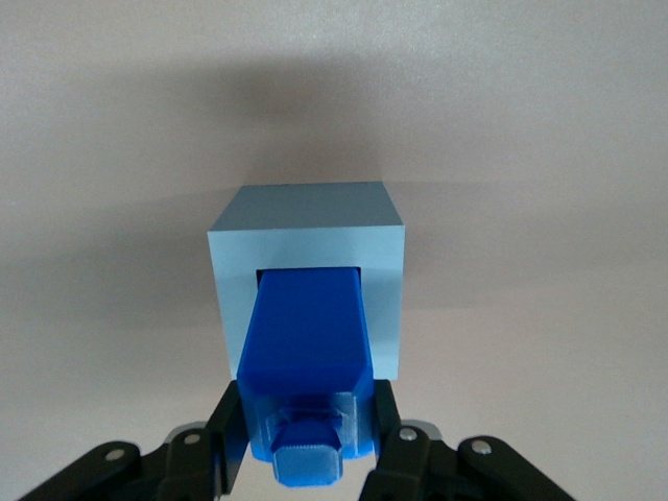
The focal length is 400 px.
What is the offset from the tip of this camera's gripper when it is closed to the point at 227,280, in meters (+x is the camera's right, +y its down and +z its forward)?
(-0.044, -0.039, 0.038)

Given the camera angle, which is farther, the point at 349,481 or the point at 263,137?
the point at 349,481

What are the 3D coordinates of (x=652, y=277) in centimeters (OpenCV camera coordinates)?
(22.9, 1.9, 29.0)

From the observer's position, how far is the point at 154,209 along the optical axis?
0.259 m

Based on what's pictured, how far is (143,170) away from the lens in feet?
0.815

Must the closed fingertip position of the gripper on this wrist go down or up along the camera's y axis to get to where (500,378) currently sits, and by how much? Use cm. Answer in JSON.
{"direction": "down", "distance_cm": 5.0}

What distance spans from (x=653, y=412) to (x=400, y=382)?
22.7cm

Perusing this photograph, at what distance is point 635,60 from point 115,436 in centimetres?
46.4

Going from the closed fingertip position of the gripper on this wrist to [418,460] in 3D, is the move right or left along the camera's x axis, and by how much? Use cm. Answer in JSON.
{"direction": "right", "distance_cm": 2.8}

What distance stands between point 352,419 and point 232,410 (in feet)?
0.129

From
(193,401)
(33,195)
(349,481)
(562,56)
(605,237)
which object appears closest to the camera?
(562,56)

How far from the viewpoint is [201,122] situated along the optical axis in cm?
23.8

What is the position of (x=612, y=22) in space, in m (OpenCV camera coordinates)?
(0.152, -0.128, 0.222)

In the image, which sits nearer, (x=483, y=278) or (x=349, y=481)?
(x=483, y=278)

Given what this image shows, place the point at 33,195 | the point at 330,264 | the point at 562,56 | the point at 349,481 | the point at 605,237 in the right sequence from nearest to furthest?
the point at 330,264 → the point at 562,56 → the point at 33,195 → the point at 605,237 → the point at 349,481

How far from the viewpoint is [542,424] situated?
0.347m

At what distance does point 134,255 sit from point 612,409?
15.90 inches

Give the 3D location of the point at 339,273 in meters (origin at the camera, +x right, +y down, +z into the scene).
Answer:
(0.000, 0.010, 0.186)

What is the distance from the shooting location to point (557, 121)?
24.3 centimetres

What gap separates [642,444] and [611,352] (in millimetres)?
119

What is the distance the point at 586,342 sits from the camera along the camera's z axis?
312mm

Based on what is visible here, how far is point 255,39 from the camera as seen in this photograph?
22.1cm

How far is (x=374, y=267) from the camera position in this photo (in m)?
0.191

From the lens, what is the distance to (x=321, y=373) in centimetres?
13.3

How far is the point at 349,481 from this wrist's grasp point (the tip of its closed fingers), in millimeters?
270

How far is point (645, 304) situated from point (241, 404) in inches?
12.25

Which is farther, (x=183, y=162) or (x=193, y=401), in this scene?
(x=193, y=401)
